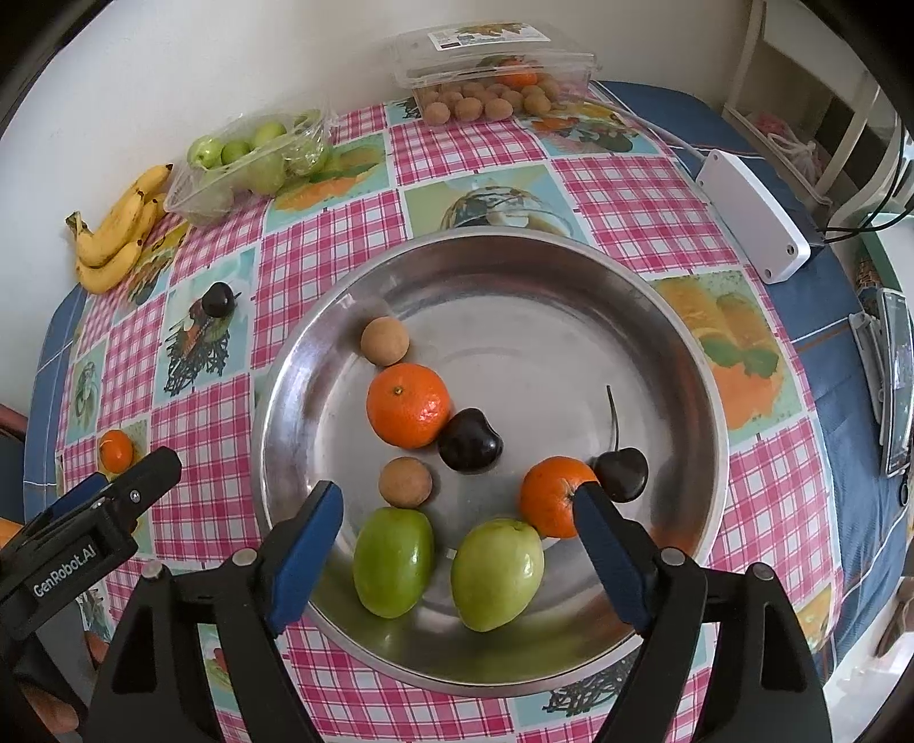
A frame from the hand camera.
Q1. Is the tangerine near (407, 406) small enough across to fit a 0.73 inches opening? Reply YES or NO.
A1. NO

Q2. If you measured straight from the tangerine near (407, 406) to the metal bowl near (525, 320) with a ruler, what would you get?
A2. 3 inches

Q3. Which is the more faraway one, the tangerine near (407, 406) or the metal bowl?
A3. The metal bowl

